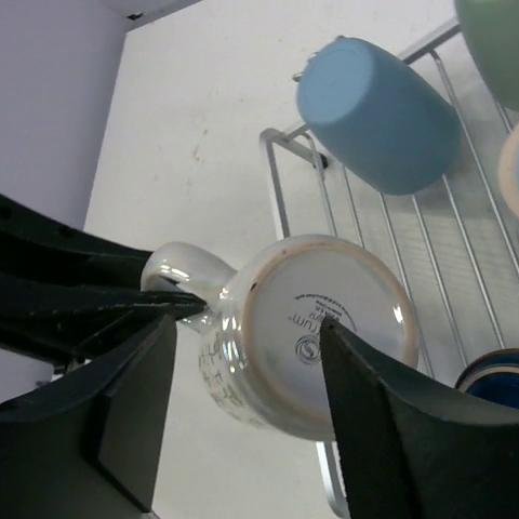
Operator: Looking at this photo directly, which side of the picture is the light blue cup at x=369, y=108 on, left or right?
Robot: Right.
Operator: Which edge of the light blue cup at x=369, y=108, right or left as the camera sees it, should a person grab to hold it at the end farthest from the gripper?
Robot: Right.
